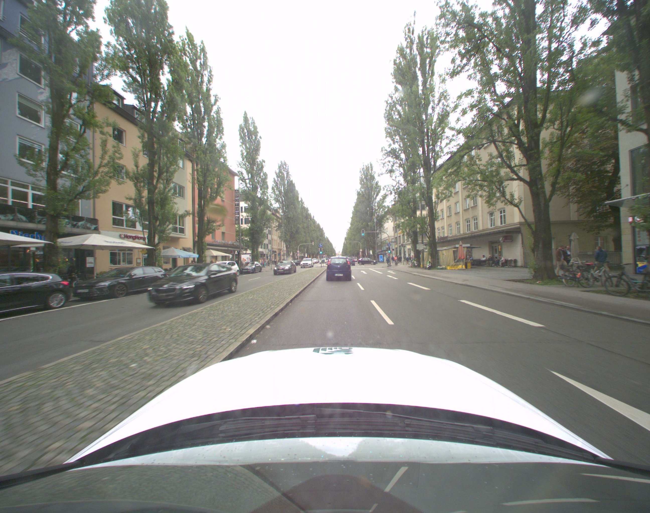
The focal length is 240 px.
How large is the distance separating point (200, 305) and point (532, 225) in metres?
16.5

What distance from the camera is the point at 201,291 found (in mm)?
9137

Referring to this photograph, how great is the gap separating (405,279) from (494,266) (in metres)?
15.0

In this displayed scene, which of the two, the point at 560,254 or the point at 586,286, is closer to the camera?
the point at 586,286

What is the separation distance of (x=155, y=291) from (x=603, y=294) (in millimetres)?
20146

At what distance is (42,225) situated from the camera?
53.9ft

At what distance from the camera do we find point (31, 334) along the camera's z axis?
5.55 meters

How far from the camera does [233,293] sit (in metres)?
11.2

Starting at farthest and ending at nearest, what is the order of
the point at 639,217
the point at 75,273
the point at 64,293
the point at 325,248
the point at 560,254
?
the point at 325,248 > the point at 75,273 > the point at 560,254 > the point at 64,293 > the point at 639,217

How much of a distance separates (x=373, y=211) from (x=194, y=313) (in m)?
71.8

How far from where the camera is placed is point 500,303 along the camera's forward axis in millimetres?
7632

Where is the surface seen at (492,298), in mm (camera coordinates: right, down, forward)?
(5815, 1533, 8696)

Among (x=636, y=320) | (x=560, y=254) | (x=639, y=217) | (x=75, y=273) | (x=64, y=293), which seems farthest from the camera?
(x=75, y=273)

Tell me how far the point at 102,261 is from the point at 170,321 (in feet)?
76.2

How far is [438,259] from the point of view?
26.4 meters

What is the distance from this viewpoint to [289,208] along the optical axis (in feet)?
249

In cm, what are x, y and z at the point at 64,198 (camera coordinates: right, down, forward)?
(-1500, -316, 1374)

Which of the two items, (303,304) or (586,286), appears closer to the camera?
(303,304)

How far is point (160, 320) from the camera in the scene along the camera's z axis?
6.27m

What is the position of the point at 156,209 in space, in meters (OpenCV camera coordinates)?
(-16.04, -4.21, 22.60)

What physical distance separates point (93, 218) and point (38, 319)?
62.8ft

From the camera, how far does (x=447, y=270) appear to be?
23.2 meters
